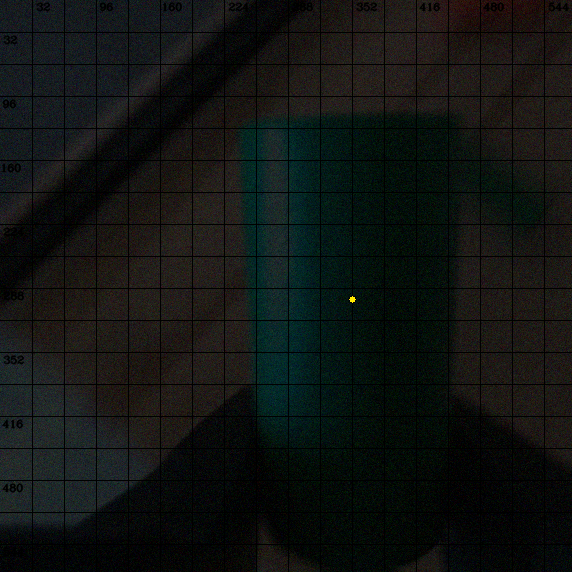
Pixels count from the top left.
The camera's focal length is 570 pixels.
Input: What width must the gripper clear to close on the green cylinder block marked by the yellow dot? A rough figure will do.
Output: 29 mm
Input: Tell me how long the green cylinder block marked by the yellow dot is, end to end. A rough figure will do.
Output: 62 mm
